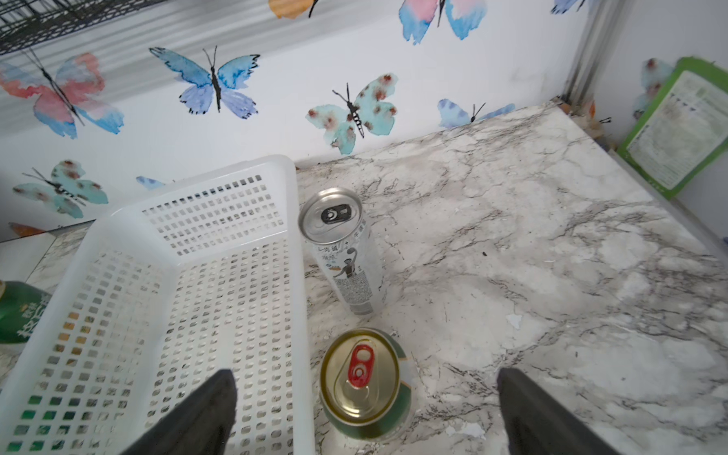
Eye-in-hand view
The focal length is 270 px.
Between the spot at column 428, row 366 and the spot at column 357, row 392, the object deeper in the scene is the spot at column 428, row 366.
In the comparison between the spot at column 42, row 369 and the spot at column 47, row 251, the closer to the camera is the spot at column 42, row 369.
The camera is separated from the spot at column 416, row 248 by 0.356 meters.
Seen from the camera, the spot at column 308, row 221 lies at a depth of 0.221 meters.
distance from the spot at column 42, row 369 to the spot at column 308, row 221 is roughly 0.282 meters
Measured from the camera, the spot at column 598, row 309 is 0.277 meters away.
